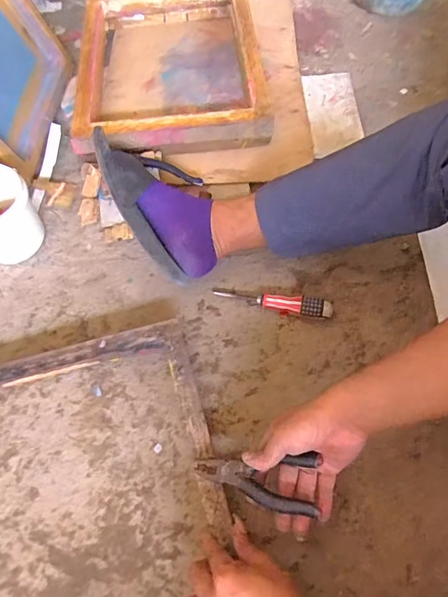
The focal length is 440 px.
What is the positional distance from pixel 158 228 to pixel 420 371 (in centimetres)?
39.2

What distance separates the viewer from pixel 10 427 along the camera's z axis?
608 mm

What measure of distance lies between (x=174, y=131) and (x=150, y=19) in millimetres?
388

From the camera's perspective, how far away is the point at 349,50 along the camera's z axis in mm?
926

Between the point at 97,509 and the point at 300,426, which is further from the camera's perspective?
the point at 97,509

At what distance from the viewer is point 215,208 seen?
0.659m

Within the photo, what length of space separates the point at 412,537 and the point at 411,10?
1.002 metres

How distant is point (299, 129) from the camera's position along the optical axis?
813mm

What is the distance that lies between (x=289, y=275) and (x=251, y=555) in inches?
15.05

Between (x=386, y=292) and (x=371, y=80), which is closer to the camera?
(x=386, y=292)

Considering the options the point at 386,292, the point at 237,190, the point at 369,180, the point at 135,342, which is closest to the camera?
the point at 369,180

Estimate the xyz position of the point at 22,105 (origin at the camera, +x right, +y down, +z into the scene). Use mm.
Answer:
(-371, -355, 763)

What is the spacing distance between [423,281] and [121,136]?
0.542 m

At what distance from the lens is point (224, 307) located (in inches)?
27.01

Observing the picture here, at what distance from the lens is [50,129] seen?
809 millimetres

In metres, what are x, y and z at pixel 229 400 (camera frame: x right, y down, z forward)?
(0.007, 0.138, 0.627)

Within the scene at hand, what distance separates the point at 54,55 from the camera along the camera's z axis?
0.836m

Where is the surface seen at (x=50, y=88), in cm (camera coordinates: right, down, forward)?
(-34.8, -42.3, 83.5)

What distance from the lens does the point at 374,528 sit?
21.89 inches

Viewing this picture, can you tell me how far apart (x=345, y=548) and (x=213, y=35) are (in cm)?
94.4

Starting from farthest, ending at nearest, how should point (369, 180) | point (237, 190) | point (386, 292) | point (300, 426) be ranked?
point (237, 190) → point (386, 292) → point (369, 180) → point (300, 426)

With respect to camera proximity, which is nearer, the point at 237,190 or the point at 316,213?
the point at 316,213

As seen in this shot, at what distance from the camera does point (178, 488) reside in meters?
0.583
